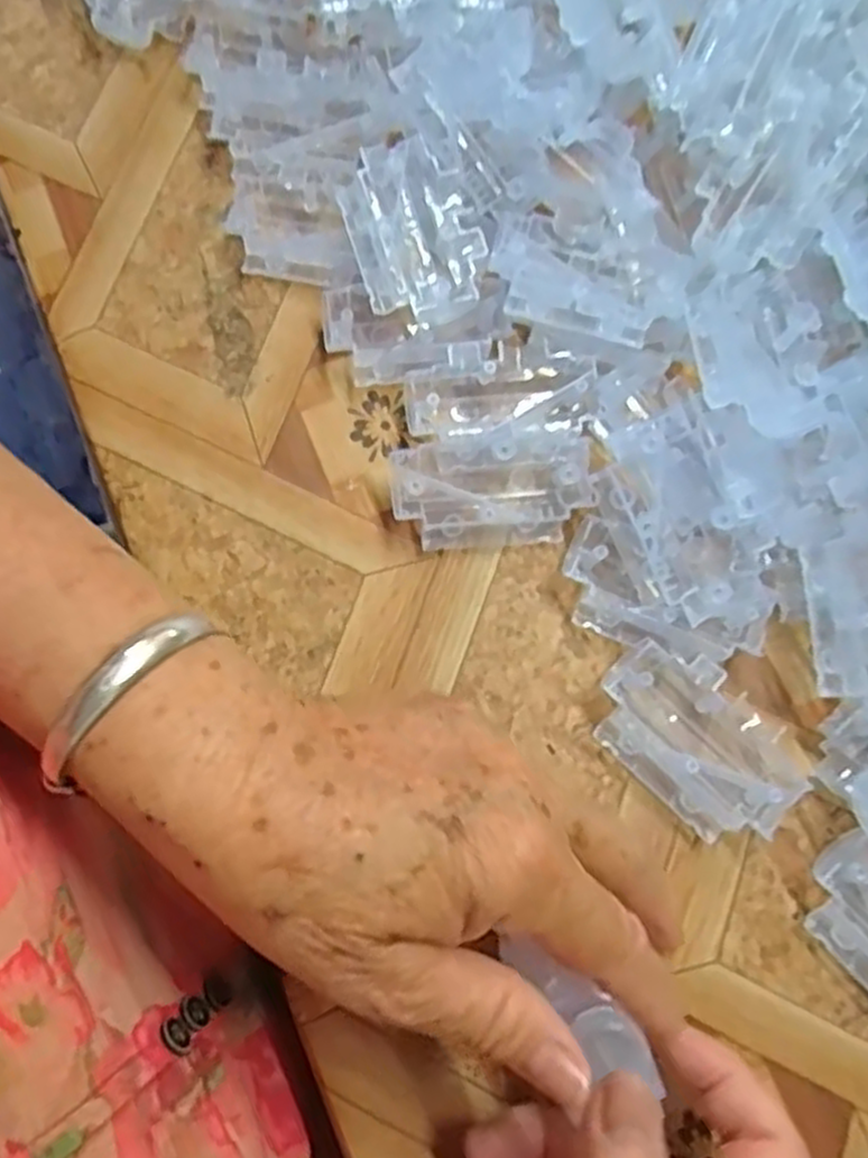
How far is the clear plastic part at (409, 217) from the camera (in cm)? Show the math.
Edges: (420, 133), (420, 323)
True size: about 7.1 cm
Size in pixels = 323 - 133 = 190 px
Focal length: about 830 px
Depth = focal length * true size / size in pixels = 830 * 7.1 / 190 = 31.0 cm
